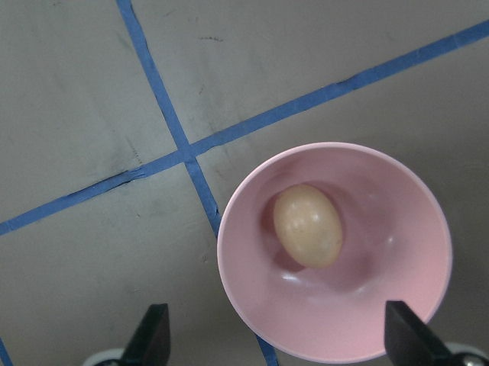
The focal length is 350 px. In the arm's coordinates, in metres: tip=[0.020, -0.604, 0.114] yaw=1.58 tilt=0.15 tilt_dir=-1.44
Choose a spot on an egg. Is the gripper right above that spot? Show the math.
Egg: at (306, 219)
Where the gripper would land: (283, 244)
Gap right in the picture ≈ 0.016 m
Gap up in the picture ≈ 0.026 m
Picture right, in the arm's axes = (cos(yaw), sin(yaw)) = (cos(1.58), sin(1.58)) = (-0.009, 1.000)
Picture up, in the arm's axes = (-sin(yaw), cos(yaw)) = (-1.000, -0.009)
Move = gap right × picture right + gap up × picture up = 0.016 × (-0.009, 1.000) + 0.026 × (-1.000, -0.009) = (-0.026, 0.016) m
New position = tip + move = (0.020, -0.604) + (-0.026, 0.016) = (-0.006, -0.588) m
Length of the move = √((-0.026)² + 0.016²) = 0.031 m
Lined up (within 0.02 m)? 0.031 ≥ 0.02, so no
